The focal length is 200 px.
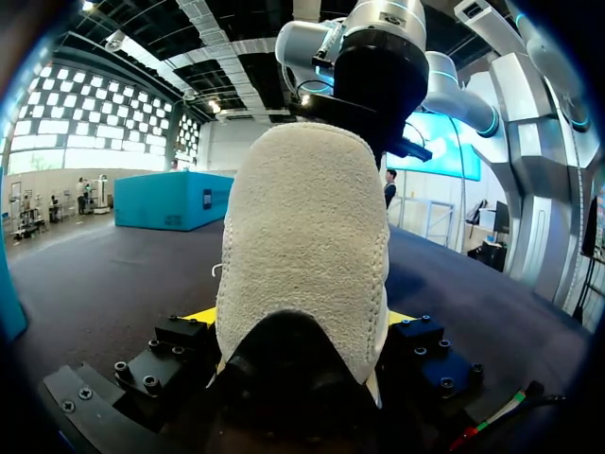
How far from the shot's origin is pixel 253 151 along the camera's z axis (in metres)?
0.069

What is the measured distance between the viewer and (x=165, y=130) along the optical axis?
493.8 centimetres

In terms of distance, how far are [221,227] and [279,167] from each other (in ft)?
1.529

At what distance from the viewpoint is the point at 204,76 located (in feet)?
12.397

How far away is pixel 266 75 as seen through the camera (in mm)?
4195

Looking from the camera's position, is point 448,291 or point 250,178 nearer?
point 250,178

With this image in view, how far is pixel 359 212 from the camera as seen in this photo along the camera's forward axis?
64 millimetres

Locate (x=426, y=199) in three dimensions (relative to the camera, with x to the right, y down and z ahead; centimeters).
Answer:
(220.1, -57.0, 297.0)

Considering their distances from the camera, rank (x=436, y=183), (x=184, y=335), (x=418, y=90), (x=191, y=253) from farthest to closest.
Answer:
(x=436, y=183)
(x=191, y=253)
(x=418, y=90)
(x=184, y=335)

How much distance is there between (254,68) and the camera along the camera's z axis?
3.825 meters

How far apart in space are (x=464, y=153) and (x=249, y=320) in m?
2.222

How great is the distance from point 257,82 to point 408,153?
618.1cm

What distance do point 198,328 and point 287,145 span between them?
7.7cm

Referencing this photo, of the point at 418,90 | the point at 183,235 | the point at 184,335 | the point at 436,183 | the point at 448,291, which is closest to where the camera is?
the point at 184,335

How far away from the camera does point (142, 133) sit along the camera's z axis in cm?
399.3

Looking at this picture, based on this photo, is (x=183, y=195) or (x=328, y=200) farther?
(x=183, y=195)

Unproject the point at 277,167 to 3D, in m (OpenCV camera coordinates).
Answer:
(-0.008, -0.022, 0.066)

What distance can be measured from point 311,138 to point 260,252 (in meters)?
0.044

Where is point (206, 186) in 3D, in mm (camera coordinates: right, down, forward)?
(-252, -120, 484)

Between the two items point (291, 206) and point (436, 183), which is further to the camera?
point (436, 183)

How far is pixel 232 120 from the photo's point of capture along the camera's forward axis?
254.55 inches

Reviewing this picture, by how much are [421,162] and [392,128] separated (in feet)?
6.319

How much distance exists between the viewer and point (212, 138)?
255.30 inches
